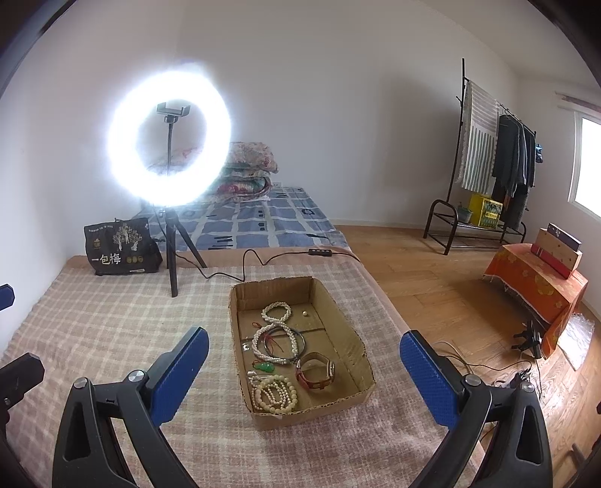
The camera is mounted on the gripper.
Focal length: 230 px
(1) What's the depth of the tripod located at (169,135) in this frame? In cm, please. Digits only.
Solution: 35.8
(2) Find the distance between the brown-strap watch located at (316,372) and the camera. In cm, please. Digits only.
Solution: 32.9
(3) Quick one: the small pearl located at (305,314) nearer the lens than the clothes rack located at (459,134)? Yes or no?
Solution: Yes
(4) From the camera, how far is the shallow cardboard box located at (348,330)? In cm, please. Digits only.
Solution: 34.9
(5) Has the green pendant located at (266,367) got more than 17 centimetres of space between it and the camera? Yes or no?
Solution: Yes
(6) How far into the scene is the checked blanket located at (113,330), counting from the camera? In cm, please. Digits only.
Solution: 33.5
